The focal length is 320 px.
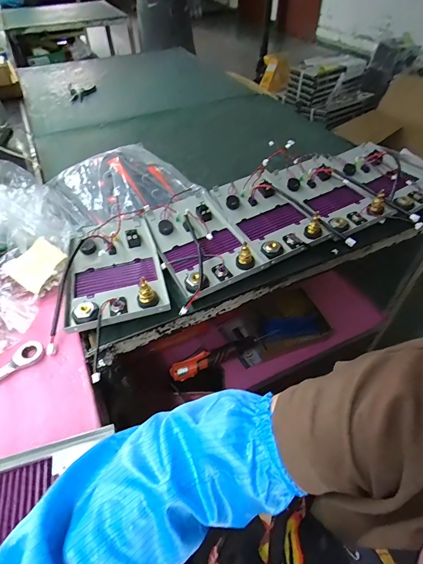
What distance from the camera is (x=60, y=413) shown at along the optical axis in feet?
1.307

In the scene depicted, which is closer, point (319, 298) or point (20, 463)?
point (20, 463)

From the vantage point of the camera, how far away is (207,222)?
638 mm

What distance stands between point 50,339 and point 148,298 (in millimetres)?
148

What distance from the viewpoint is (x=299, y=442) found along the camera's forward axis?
0.232 metres

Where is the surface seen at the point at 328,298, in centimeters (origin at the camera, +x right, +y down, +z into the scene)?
(40.4, 5.8, 111.6)

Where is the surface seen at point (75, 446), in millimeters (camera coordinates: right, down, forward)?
(-154, 186, 363)

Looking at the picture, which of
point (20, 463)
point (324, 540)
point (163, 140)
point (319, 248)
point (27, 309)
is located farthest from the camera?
point (163, 140)

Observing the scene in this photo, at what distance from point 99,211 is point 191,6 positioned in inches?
92.03

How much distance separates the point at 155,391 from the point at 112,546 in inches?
19.69

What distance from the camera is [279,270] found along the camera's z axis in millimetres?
547

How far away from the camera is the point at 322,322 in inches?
34.97

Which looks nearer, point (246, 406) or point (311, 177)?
point (246, 406)

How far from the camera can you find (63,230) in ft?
1.706

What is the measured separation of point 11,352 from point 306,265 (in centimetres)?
47.7

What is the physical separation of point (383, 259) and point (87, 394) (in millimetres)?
833

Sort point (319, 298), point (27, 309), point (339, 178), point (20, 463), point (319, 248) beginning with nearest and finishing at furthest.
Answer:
point (20, 463)
point (27, 309)
point (319, 248)
point (339, 178)
point (319, 298)

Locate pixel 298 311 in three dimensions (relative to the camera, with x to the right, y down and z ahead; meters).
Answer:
(0.237, 0.081, 0.875)

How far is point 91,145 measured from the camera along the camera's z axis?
0.938 meters

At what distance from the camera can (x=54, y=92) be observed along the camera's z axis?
1246 mm

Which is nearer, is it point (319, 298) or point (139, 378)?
point (139, 378)

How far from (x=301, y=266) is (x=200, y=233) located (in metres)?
0.193

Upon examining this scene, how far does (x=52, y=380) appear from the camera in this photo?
0.431 m
